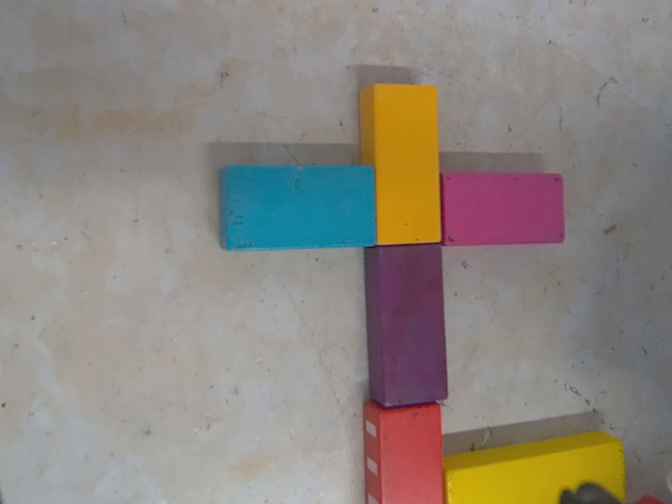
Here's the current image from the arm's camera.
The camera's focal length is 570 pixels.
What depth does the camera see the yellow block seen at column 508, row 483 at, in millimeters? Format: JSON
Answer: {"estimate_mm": 233}
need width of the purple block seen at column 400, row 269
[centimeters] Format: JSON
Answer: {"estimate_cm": 3.1}
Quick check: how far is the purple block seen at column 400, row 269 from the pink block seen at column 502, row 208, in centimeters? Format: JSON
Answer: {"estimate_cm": 5.2}
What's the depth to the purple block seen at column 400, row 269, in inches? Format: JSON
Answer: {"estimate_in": 8.9}
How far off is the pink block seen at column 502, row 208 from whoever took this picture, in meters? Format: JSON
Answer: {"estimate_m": 0.239}
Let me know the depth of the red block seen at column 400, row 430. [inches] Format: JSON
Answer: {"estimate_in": 8.7}
